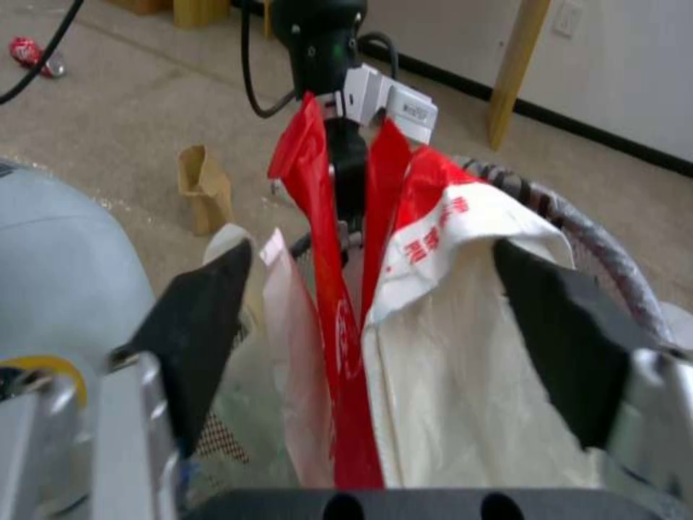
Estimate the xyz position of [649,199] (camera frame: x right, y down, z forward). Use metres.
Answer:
(1.173, -0.178, 1.351)

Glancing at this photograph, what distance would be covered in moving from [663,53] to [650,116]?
0.646 ft

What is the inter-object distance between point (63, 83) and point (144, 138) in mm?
354

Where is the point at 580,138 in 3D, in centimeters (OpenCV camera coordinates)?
(109.8, -43.3, 164.2)

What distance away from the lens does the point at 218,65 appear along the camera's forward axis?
1.326 metres

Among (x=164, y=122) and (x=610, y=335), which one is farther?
(x=164, y=122)

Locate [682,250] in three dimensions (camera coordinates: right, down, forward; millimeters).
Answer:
(1092, -26, 1136)

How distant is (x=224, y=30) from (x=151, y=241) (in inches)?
46.37

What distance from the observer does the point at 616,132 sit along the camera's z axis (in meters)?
1.619

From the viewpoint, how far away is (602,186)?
52.93 inches

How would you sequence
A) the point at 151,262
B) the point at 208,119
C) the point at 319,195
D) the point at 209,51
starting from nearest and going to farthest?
the point at 319,195
the point at 151,262
the point at 208,119
the point at 209,51

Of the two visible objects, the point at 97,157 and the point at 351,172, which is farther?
the point at 97,157

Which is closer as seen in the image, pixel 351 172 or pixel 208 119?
pixel 351 172

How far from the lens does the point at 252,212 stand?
2.695ft

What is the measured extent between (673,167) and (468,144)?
41.79 inches

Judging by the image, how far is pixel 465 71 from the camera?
169.6cm

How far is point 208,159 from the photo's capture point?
2.616 feet

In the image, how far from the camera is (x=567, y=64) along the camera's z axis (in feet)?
5.165

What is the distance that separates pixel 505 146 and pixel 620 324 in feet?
4.864

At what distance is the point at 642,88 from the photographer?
5.014ft

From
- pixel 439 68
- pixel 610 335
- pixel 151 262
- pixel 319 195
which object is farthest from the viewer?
pixel 439 68

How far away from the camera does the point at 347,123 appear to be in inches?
9.61

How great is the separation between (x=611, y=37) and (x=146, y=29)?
195.8 cm
